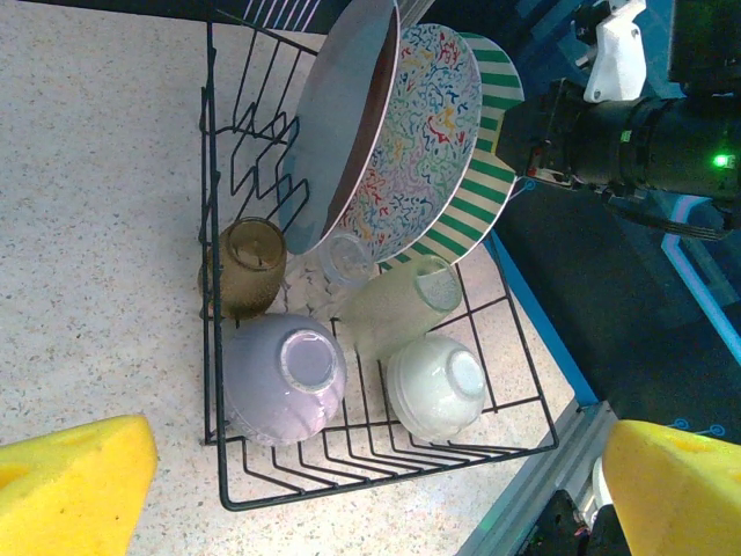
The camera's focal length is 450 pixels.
Operator: Estimate from the photo: is the green-striped plate @ x=492, y=174 more than 0.2 metres from the gripper's fingertips in a straight line? Format: JSON
Robot: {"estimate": true}
Operator: Which lateral direction decreases the gripper's distance from the white plate @ x=349, y=116? Format: JSON
Robot: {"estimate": "left"}
Operator: Is the perpendicular distance from the multicolour patterned plate @ x=423, y=129 to the gripper's pointing axis at most 0.03 metres? Format: JSON
Robot: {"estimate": false}
Operator: is the brown cup @ x=252, y=261 too far away for the fingertips if they can only reach 0.7 metres? Format: JSON
Robot: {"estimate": false}
